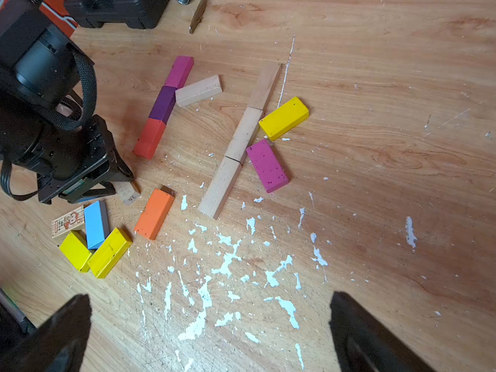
If the camera were centred on the magenta block at (262, 156) and should pan to centre the orange block at (160, 201), which pan direction would be an error, right or left?
[A] left
[B] right
[B]
Someone sees this photo reflected in a mirror. Which half, left or right, should they look at to find the orange block at (160, 201)?
[A] right
[B] left
[A]
Is the gripper's horizontal pixel coordinate smaller or larger than the magenta block at (262, 156)'s, when x is measured from the left edge of the camera image?
[A] larger
[B] smaller
[B]
